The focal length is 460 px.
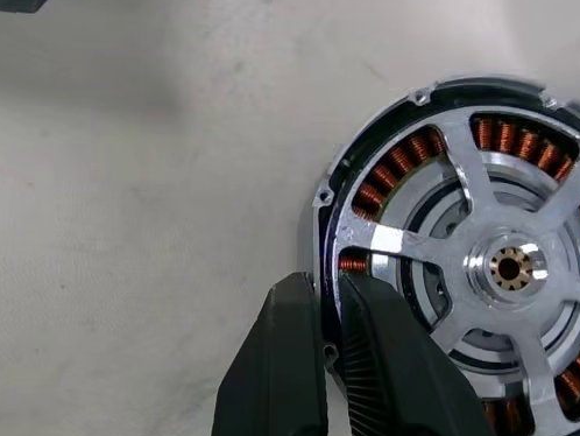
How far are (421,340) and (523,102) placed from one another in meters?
0.071

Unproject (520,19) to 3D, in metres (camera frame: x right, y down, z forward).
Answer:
(0.083, -0.072, 0.172)

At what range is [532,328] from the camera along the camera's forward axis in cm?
10.0

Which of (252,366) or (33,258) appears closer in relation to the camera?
(252,366)

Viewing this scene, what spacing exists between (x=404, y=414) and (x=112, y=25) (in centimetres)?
11.8

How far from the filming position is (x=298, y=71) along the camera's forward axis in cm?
13.9

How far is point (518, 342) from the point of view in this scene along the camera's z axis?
10.0 cm

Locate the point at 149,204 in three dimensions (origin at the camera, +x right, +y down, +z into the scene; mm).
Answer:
(-36, -3, 117)

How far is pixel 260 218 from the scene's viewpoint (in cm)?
12.5

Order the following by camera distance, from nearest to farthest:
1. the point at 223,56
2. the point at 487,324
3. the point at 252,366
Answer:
the point at 252,366, the point at 487,324, the point at 223,56

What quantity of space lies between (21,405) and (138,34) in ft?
0.319

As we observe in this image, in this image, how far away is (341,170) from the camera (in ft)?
0.362

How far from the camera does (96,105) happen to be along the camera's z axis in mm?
118

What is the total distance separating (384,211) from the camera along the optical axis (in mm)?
107

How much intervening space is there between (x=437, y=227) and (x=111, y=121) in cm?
8.5

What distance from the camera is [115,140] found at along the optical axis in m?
0.118

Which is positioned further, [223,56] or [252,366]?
[223,56]

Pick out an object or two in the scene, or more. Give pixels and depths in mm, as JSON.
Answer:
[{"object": "motor housing", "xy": [338, 206], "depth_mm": 104}]
